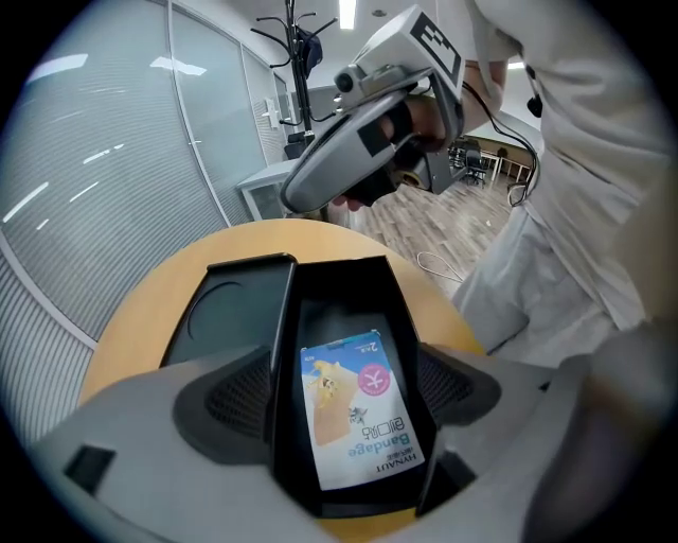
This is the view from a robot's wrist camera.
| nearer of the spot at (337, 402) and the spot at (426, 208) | The spot at (337, 402) |
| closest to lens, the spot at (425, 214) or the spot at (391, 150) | The spot at (391, 150) |
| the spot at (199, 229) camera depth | 31in |
